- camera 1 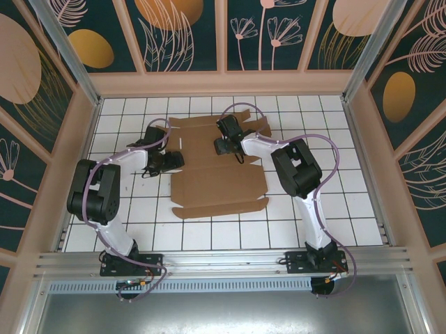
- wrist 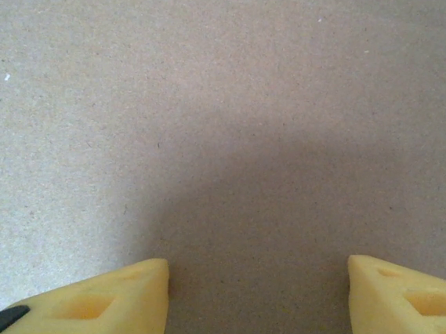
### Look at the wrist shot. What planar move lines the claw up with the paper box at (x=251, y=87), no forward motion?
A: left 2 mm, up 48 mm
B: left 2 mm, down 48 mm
A

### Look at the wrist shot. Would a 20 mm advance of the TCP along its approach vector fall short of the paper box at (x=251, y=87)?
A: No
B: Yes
B

